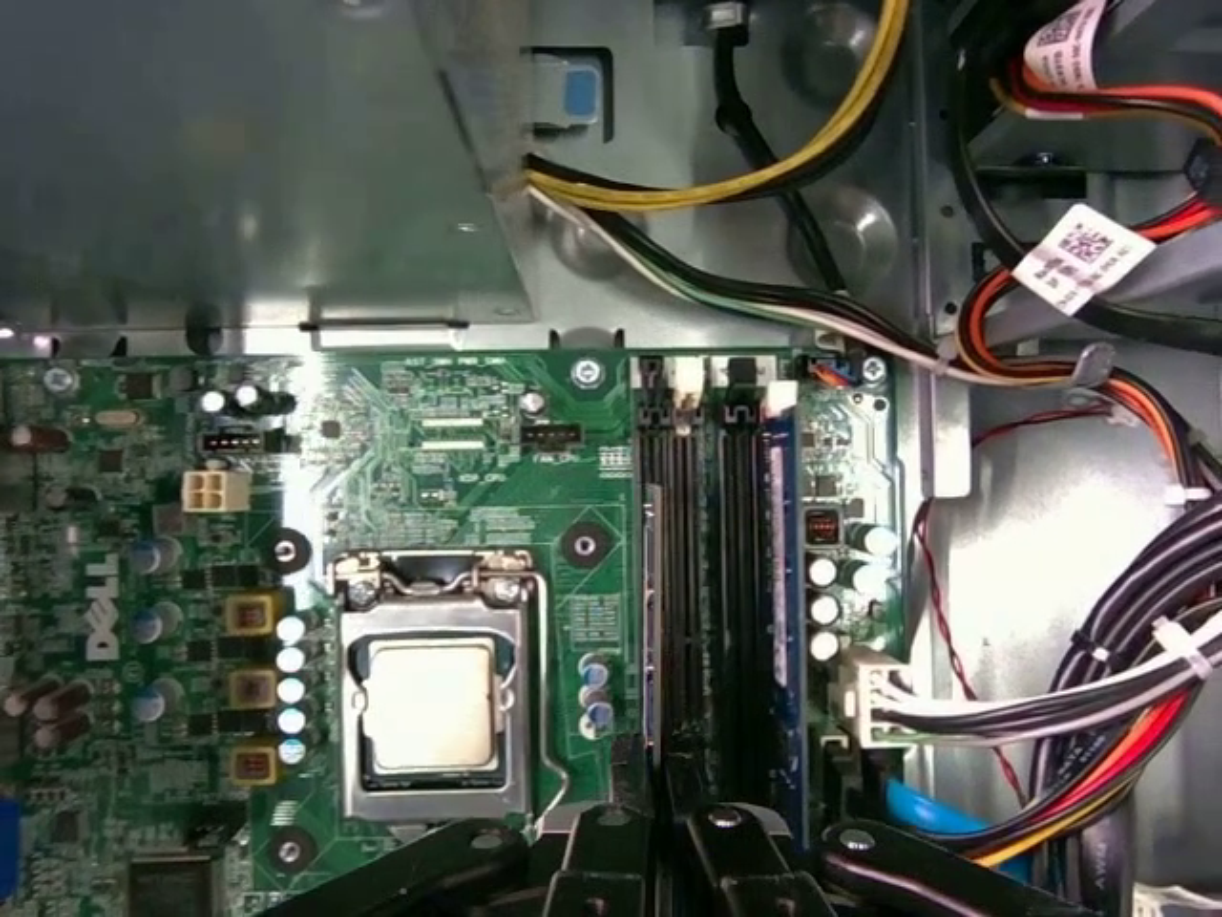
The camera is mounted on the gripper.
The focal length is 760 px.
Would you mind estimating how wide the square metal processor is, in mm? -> 31 mm.
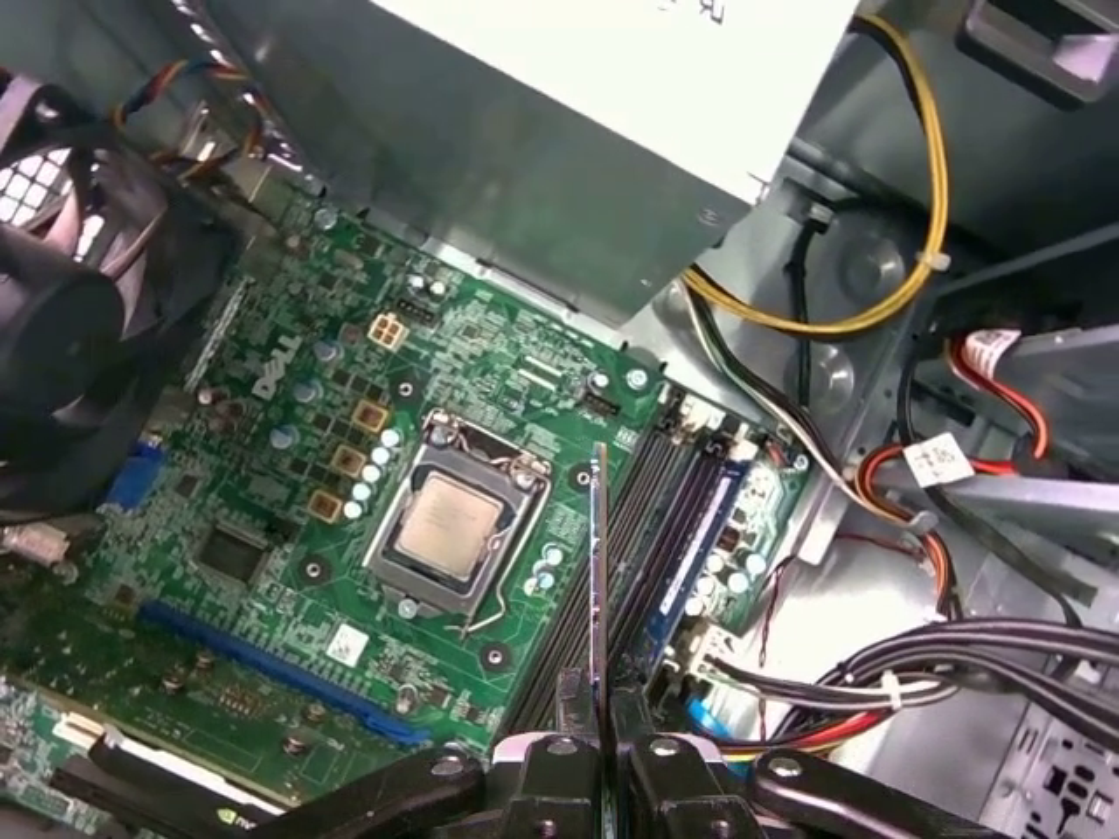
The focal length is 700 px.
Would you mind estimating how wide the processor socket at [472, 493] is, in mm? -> 49 mm.
